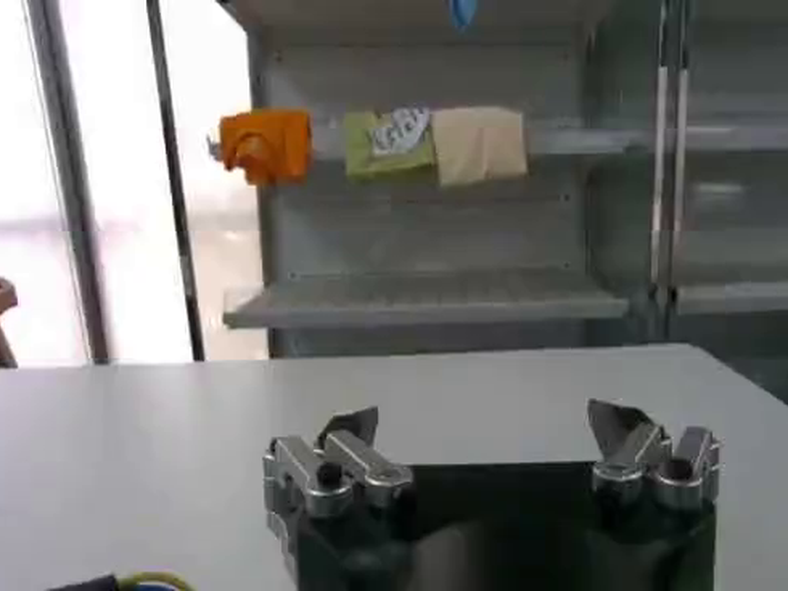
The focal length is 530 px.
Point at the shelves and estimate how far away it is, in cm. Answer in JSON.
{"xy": [438, 296], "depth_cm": 127.2}
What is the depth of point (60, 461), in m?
0.414
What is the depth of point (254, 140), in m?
1.083
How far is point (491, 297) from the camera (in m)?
1.256
